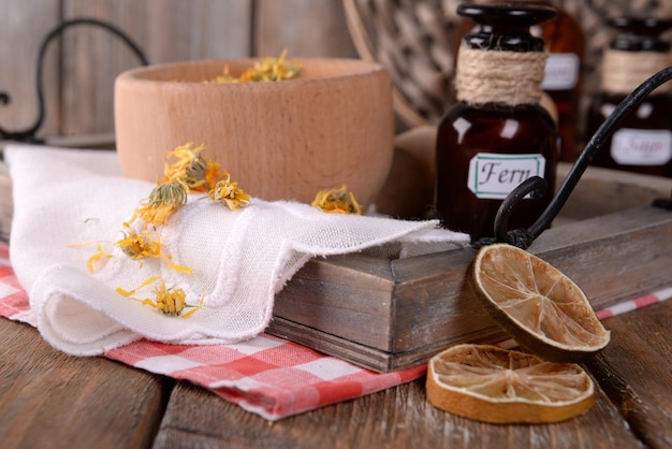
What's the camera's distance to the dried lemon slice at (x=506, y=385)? roughly 488 millimeters
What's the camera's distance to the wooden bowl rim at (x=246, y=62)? roughly 675 millimeters
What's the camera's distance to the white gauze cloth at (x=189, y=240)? roughly 551 millimeters
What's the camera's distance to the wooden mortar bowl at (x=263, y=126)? roughly 584 millimeters
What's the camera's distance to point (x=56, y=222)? roughly 590 millimeters
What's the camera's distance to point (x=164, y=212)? roughly 553 millimeters
